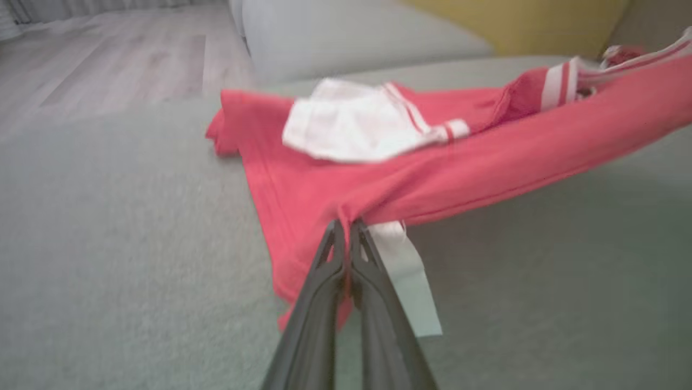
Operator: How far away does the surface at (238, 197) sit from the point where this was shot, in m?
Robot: Close to 0.203 m.
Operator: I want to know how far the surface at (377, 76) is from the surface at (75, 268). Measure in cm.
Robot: That's roughly 37.4 cm.
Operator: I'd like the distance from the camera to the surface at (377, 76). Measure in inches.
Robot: Depth: 14.6 in.
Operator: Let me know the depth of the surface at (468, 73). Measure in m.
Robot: Looks like 0.384 m.
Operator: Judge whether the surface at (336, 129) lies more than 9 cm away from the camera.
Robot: Yes.
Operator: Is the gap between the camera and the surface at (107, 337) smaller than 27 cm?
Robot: Yes.
